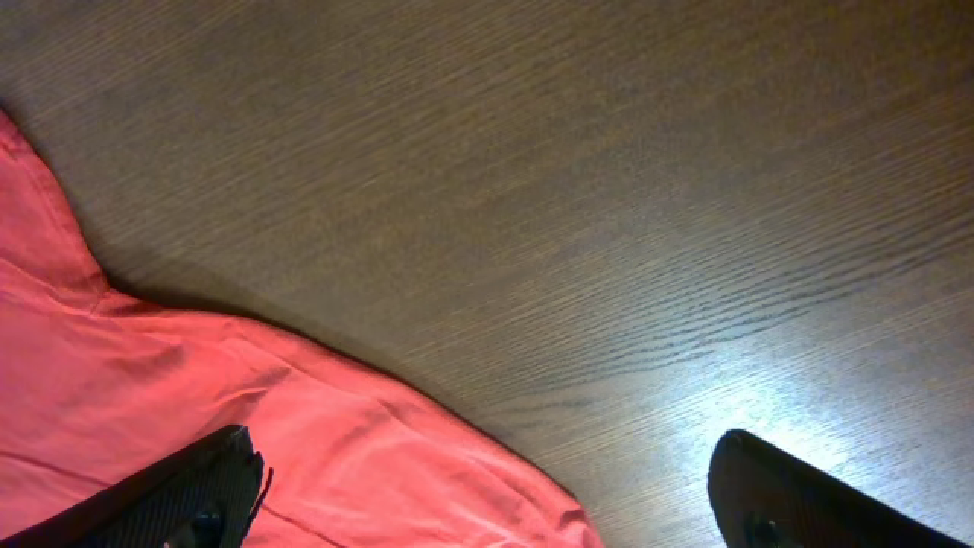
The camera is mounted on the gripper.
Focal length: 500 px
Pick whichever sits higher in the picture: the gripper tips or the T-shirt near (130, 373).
the T-shirt near (130, 373)
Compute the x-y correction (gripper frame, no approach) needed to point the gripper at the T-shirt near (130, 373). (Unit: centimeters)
left by 21.6, down by 10.9
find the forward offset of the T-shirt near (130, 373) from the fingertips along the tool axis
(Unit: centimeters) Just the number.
17.2
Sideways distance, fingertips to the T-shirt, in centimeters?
left by 21.6
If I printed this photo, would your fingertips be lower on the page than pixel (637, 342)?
yes
